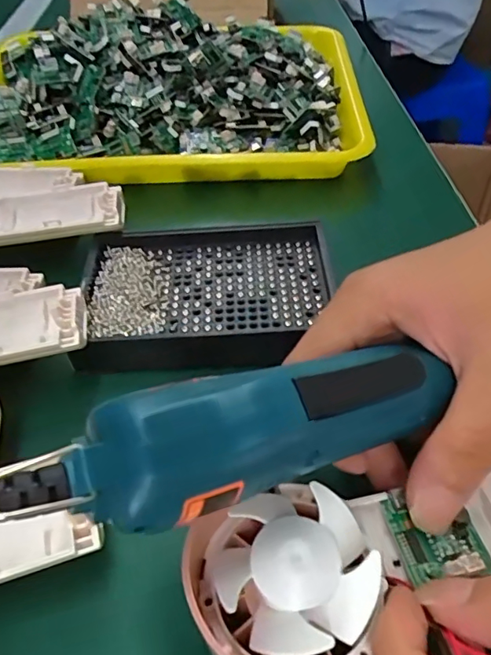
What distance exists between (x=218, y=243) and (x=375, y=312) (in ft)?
0.486

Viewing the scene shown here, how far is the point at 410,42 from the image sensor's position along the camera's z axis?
0.945 meters

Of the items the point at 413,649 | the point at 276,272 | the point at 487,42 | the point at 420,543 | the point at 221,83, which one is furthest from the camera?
the point at 487,42

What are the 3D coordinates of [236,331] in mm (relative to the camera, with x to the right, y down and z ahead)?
(-4, 2, 263)

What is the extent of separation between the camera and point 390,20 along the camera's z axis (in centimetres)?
91.3

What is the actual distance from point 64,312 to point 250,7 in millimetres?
423

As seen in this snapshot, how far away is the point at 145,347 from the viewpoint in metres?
0.249

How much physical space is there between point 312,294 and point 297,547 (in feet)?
0.504

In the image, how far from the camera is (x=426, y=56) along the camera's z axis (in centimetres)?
98.4

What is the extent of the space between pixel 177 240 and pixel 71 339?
0.337 ft

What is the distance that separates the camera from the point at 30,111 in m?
0.384

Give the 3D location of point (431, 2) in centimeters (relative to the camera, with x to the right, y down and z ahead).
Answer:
(32.3, -56.4, 90.0)

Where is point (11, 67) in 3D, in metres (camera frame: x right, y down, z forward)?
(-0.192, -0.213, 0.422)

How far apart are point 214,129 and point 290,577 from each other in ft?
1.122

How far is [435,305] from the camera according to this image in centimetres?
17.8

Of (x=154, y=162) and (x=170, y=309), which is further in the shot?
(x=154, y=162)

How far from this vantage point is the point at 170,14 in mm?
412

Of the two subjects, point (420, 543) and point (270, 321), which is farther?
point (270, 321)

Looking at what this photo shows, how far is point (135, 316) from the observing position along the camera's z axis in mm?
267

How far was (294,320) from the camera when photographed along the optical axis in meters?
0.265

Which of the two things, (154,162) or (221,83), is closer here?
(154,162)

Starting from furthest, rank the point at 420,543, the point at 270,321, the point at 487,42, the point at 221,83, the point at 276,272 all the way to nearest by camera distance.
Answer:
the point at 487,42
the point at 221,83
the point at 276,272
the point at 270,321
the point at 420,543

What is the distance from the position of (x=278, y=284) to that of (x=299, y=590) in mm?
171
